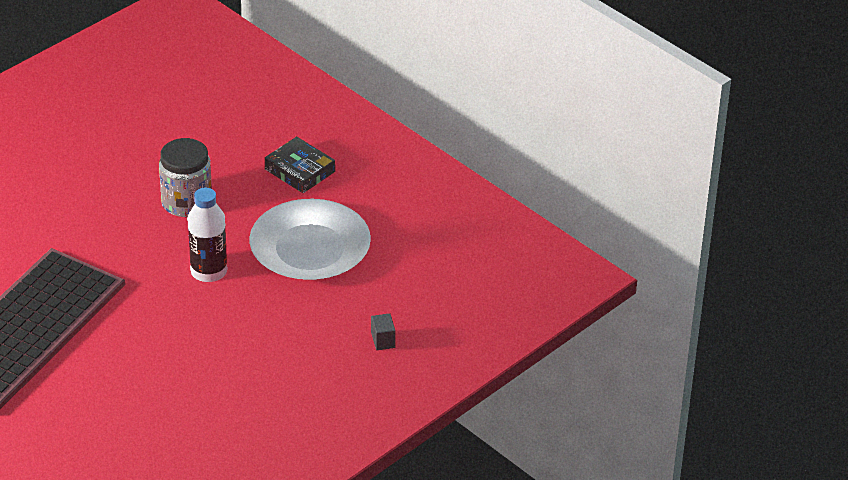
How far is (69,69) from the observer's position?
12.891 feet

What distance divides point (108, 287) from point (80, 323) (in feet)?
0.260

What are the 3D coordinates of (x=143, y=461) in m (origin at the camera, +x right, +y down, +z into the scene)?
(-0.371, 0.293, 3.310)

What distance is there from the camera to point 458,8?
3827mm

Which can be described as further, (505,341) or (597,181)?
(597,181)

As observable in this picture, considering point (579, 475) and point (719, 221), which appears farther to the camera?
point (719, 221)

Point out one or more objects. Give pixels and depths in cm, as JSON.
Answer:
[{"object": "plate", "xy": [310, 239], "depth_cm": 363.7}, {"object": "bottle", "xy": [207, 237], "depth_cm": 351.4}]

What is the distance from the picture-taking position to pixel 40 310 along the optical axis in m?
3.496

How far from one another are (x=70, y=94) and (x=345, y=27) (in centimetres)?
48.0

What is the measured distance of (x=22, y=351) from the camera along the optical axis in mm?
3435

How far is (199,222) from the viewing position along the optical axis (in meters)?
3.503

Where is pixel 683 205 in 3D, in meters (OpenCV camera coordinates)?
(0.379, -0.050, 3.650)

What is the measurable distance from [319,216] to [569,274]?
0.379 m

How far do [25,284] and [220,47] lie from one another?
0.625 m

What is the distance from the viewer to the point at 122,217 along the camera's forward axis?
3.671 meters

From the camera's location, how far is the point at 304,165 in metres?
3.728

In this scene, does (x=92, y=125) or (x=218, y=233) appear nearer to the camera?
(x=218, y=233)

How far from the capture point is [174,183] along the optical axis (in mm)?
3625
